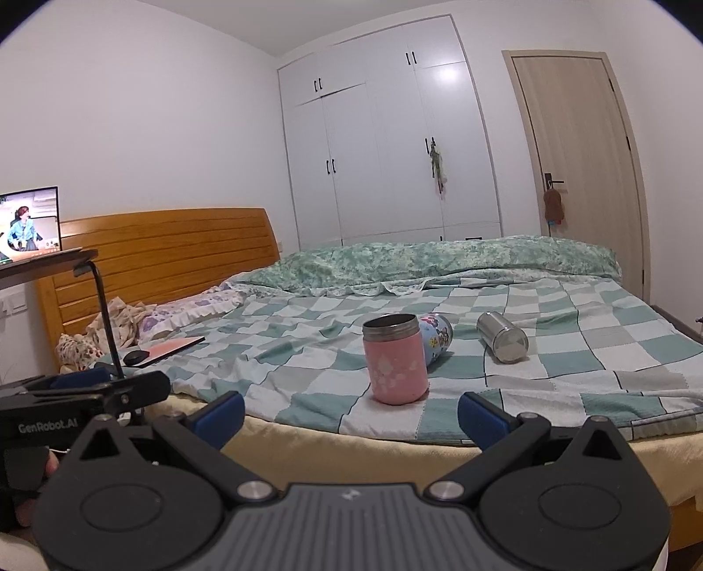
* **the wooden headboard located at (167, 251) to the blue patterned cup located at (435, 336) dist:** 161 cm.
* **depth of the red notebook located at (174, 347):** 88 cm.
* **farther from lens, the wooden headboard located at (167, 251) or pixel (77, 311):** The wooden headboard located at (167, 251).
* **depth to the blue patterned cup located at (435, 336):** 54 cm.
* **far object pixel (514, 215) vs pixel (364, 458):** Pixel (514, 215).
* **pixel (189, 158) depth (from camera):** 178 cm.
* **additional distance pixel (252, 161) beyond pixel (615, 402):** 205 cm.
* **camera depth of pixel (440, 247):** 132 cm.
